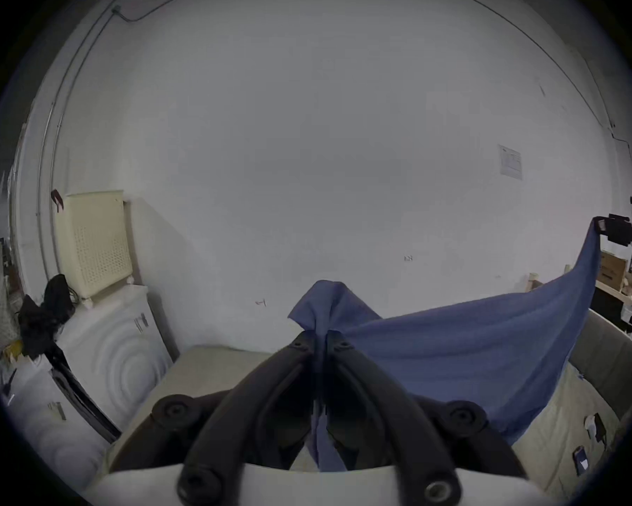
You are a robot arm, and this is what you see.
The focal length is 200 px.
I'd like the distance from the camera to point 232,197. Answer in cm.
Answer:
About 74.2 cm.
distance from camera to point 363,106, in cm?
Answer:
About 63.6 cm.
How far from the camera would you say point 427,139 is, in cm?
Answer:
About 65.8 cm.
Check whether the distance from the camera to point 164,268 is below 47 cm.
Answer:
No.
